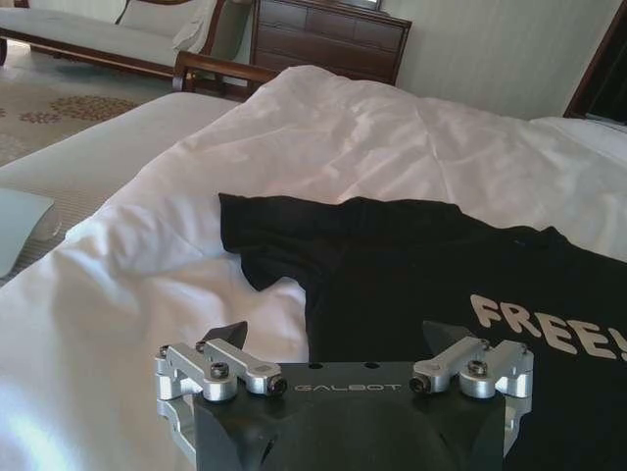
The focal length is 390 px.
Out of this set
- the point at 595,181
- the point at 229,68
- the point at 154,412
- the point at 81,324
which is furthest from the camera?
the point at 229,68

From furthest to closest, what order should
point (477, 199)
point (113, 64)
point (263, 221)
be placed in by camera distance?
1. point (113, 64)
2. point (477, 199)
3. point (263, 221)

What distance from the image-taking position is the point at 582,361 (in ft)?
1.275

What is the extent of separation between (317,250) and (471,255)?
8.13 inches

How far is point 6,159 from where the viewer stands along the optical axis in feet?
5.889

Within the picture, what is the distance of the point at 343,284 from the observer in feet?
1.319

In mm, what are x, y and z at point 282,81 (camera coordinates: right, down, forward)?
(-105, -510, 1240)

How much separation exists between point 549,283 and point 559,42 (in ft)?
11.759

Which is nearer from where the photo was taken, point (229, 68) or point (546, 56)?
point (229, 68)

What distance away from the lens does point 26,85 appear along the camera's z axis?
2.699 metres

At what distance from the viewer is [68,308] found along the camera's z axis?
282 millimetres

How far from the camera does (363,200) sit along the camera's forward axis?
516 millimetres

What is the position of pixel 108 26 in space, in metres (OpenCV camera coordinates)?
(-1.667, -1.727, 3.084)

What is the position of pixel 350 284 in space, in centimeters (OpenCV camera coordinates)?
(3.6, 4.5, 40.5)

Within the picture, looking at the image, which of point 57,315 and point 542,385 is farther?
point 542,385

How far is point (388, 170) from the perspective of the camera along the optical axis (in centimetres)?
72.0

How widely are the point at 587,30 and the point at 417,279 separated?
3.795 meters

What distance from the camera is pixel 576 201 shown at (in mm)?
781

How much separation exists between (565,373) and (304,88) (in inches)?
43.82

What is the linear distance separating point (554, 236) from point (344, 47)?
273.1 centimetres

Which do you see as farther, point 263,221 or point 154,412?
point 263,221

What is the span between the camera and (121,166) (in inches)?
36.42

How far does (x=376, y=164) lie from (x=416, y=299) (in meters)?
0.393
